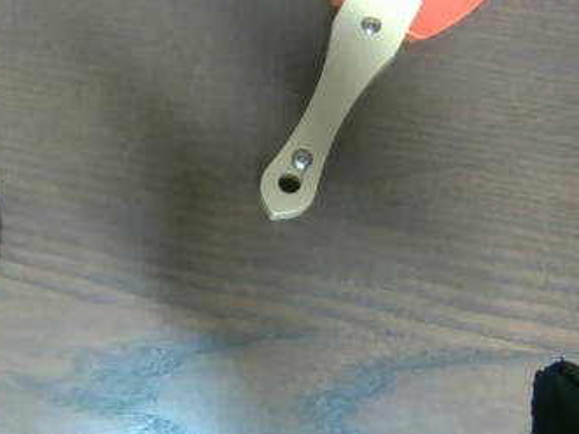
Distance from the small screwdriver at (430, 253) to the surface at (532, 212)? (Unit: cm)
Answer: I don't see any small screwdriver in this image.
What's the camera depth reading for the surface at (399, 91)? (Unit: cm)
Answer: about 28.3 cm
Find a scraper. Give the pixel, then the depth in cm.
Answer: (368, 39), 27.0 cm
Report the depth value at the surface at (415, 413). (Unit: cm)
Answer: about 25.6 cm
